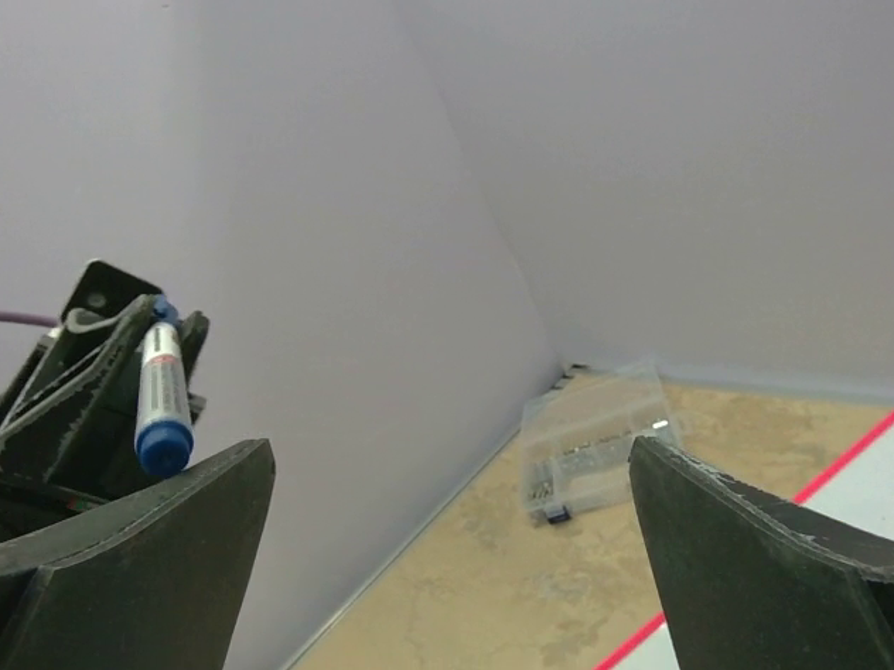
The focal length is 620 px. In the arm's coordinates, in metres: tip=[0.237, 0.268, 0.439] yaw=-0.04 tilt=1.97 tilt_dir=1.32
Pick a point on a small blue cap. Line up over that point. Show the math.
Small blue cap: at (167, 438)
Going straight down, the gripper lands: below the image
Offset right in the image ≈ -0.046 m
Offset up in the image ≈ -0.017 m, ignoring height (the point only appears above the landing spot because of the viewpoint)
Image right, in the arm's axes = (cos(yaw), sin(yaw)) = (cos(-0.04), sin(-0.04)) = (0.999, -0.040)
Image up, in the arm's axes = (-sin(yaw), cos(yaw)) = (0.040, 0.999)
Move = offset right · image right + offset up · image up = -0.046 · (0.999, -0.040) + (-0.017) · (0.040, 0.999) = (-0.047, -0.015) m
New position = tip + move = (0.237, 0.268) + (-0.047, -0.015) = (0.190, 0.253) m
Length of the move = √((-0.047)² + (-0.015)²) = 0.049 m
Lined up to begin with (within 0.02 m)? 0.049 ≥ 0.02, so no
